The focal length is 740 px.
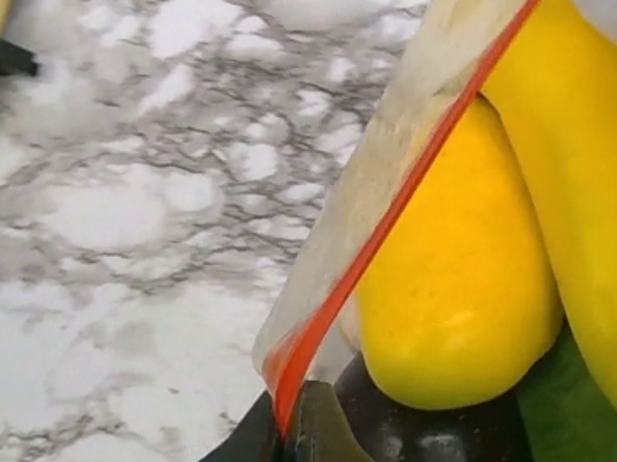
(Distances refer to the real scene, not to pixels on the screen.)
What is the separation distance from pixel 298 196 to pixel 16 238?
7.06 inches

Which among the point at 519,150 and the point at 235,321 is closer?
the point at 519,150

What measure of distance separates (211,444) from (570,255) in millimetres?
298

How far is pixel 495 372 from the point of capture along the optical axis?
173 millimetres

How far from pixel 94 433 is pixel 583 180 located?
1.151 ft

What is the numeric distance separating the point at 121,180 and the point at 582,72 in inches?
12.88

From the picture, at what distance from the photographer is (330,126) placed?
1.382 feet

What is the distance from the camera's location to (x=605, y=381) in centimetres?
15.1

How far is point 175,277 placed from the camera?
1.410 feet

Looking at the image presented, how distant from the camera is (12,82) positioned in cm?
47.4

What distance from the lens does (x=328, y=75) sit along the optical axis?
42.6 centimetres

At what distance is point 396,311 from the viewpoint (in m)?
0.18

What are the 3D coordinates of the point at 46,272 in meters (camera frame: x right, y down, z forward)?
(-0.158, 0.026, 0.449)

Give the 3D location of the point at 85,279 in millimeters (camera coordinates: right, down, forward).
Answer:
(-132, 30, 443)

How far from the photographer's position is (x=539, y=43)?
0.18m

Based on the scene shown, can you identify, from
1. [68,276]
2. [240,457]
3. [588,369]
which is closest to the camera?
[240,457]

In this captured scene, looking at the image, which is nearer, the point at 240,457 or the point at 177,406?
the point at 240,457

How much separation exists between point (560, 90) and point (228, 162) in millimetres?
283

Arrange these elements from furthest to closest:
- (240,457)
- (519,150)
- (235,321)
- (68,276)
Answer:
(68,276) → (235,321) → (519,150) → (240,457)

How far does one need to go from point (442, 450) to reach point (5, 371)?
343 mm

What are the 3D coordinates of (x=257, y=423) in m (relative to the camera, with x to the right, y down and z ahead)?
(-0.008, 0.031, 0.114)

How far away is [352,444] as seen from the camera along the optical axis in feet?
0.34

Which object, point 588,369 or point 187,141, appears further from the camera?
point 187,141
